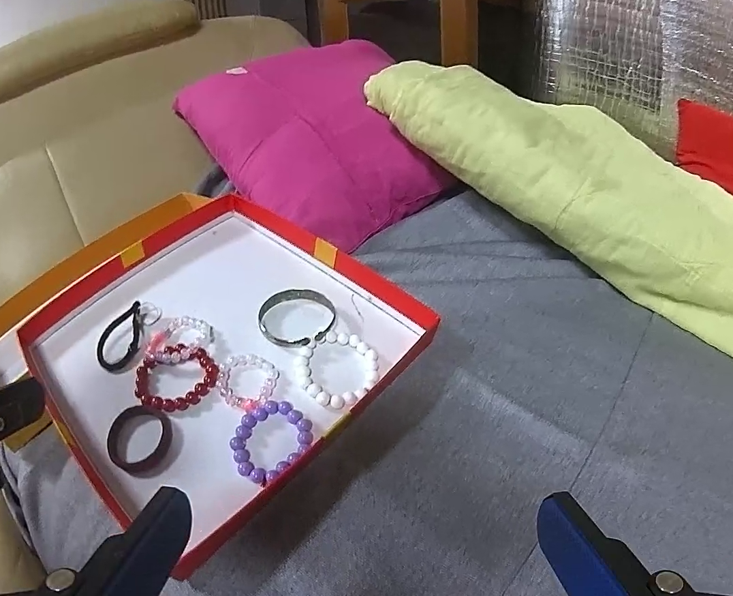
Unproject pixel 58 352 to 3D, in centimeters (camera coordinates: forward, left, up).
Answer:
(29.5, 27.2, -3.6)

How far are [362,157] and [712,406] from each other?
1.511ft

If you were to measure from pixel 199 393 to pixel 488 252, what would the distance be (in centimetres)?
34.3

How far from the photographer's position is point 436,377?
31.2 cm

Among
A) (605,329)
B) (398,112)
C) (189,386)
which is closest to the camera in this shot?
(189,386)

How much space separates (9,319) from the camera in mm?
391

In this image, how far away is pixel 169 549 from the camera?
0.257ft

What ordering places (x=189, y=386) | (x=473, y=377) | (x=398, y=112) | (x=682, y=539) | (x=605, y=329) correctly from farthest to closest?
1. (x=398, y=112)
2. (x=605, y=329)
3. (x=473, y=377)
4. (x=189, y=386)
5. (x=682, y=539)

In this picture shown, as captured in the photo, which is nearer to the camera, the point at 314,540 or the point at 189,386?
the point at 314,540

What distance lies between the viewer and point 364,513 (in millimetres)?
223

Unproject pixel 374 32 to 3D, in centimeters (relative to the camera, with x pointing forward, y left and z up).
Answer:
(92.0, -2.2, 68.7)

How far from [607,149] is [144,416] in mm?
641

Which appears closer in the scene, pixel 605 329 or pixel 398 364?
pixel 398 364

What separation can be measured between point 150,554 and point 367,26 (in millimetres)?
1146

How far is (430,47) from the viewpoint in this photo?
0.843 meters

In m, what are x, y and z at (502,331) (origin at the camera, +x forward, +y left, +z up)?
(0.352, -0.119, -0.026)

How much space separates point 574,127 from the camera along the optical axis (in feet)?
1.799

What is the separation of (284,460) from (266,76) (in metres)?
0.526

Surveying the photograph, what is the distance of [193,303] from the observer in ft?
1.133

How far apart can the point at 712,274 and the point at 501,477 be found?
12.43 inches

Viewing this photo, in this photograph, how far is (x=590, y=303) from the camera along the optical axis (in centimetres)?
38.5

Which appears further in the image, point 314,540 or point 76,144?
point 76,144

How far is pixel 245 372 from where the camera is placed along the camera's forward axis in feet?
0.971
